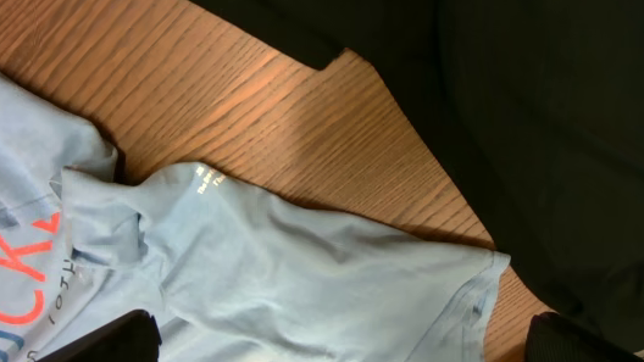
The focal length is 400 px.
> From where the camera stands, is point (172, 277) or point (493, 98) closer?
Point (493, 98) is in front.
